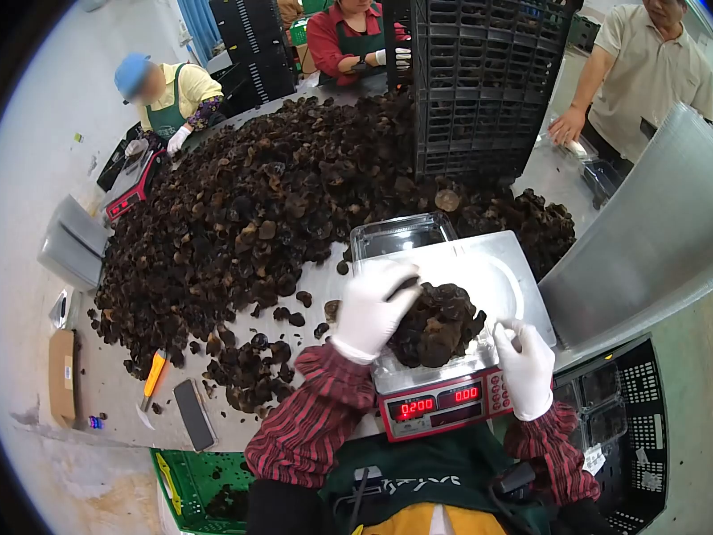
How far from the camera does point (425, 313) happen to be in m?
0.362

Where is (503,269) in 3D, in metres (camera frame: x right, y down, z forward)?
(0.243, 0.001, 0.407)

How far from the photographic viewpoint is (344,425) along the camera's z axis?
329 mm

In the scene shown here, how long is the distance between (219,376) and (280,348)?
16.9cm

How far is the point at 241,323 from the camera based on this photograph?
574 mm

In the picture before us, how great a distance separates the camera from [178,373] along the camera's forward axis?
0.528 m

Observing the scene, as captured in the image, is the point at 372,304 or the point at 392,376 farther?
the point at 392,376

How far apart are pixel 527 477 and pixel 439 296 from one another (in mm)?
271

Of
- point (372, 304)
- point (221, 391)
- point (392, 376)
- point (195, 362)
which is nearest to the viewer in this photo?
point (372, 304)

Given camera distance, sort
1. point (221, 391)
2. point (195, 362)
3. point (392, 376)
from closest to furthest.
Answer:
point (392, 376) → point (221, 391) → point (195, 362)

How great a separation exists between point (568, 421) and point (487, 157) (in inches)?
21.15

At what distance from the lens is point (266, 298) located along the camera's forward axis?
567 millimetres

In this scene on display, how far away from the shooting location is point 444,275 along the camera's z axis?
16.08 inches

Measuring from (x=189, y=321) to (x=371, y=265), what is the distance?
0.520m

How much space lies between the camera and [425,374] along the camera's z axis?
0.360m

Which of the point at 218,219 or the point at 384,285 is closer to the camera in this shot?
the point at 384,285

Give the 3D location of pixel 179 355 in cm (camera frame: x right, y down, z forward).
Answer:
(-45.3, 20.9, 55.6)

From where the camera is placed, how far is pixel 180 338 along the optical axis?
0.580 m

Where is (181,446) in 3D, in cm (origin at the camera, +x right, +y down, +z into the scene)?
(-44.2, 41.6, 45.5)

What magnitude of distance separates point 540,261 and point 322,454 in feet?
1.729

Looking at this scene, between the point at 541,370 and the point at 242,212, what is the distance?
648 mm

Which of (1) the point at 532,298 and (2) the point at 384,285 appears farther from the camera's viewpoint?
(1) the point at 532,298

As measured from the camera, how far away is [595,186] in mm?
554
